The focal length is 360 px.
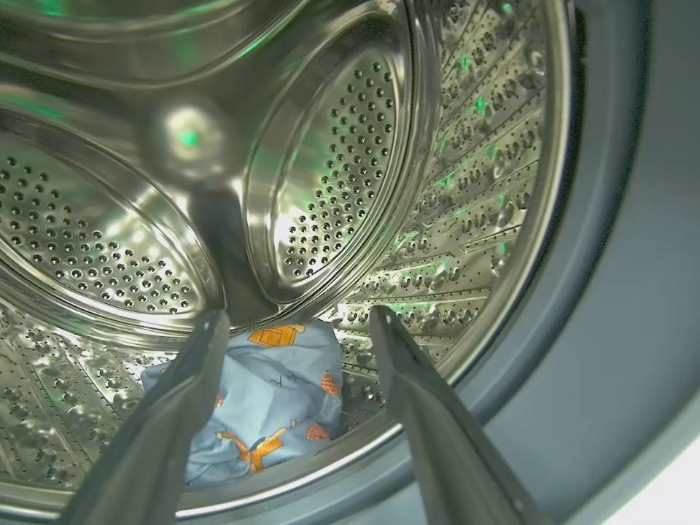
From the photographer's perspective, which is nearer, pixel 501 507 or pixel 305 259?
pixel 501 507

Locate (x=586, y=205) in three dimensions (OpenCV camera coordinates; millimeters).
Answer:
(82, -20, 134)

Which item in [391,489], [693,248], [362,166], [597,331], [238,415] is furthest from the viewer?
[362,166]

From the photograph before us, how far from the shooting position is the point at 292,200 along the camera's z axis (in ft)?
1.260

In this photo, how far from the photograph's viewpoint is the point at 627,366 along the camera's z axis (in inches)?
5.06

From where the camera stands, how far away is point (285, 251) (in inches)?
15.83

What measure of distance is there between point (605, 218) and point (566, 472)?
9.4 cm

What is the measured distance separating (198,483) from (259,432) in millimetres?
47

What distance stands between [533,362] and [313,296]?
295 mm

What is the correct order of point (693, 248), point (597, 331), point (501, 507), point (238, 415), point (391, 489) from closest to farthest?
point (501, 507) < point (693, 248) < point (597, 331) < point (391, 489) < point (238, 415)

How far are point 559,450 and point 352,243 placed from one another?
29.5 centimetres

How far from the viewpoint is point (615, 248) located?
0.127 meters

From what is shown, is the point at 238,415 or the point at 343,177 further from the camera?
the point at 343,177

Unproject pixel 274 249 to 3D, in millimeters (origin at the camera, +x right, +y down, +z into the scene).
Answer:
(-84, -13, 394)

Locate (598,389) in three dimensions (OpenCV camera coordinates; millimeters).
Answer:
(87, 45, 136)

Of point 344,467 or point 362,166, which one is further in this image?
point 362,166

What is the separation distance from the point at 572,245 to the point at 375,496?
147 millimetres

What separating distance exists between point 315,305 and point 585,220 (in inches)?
12.55

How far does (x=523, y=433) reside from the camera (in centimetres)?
15.5

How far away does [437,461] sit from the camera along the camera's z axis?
0.230 feet

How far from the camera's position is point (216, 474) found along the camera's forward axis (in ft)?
0.704

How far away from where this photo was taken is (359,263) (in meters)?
0.415

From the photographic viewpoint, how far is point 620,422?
0.131m
